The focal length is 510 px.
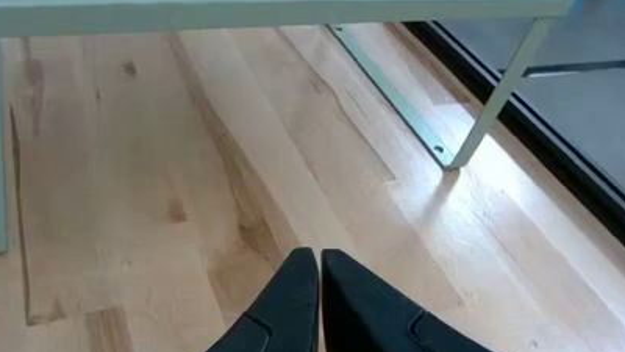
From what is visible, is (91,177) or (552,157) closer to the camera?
(91,177)

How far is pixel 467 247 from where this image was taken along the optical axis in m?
0.318

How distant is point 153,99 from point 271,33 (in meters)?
0.143

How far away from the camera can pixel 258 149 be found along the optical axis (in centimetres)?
34.0

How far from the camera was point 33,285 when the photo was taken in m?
0.237

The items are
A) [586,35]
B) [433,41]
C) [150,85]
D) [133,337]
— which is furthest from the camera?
[586,35]

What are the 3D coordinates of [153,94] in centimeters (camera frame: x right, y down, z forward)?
(-11.4, -5.8, 35.8)

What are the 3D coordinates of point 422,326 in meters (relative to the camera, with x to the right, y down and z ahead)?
(0.015, 0.021, 0.071)

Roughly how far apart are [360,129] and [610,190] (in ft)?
0.583

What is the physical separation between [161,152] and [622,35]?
3.141m

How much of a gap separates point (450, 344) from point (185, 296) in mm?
206

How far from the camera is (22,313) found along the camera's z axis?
0.226m

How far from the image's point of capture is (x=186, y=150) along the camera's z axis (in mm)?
324

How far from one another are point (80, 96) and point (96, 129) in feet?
0.123

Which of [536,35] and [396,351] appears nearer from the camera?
[396,351]

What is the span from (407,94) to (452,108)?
39mm

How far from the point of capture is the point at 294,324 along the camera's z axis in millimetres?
70

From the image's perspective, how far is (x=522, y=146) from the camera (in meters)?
0.409

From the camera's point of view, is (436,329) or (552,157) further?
(552,157)

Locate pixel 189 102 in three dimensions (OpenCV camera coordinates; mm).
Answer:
(-88, -53, 360)

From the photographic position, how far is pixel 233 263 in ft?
0.889

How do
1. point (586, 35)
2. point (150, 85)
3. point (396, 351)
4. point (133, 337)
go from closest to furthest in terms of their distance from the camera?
point (396, 351)
point (133, 337)
point (150, 85)
point (586, 35)

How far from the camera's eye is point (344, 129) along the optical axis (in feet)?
1.232
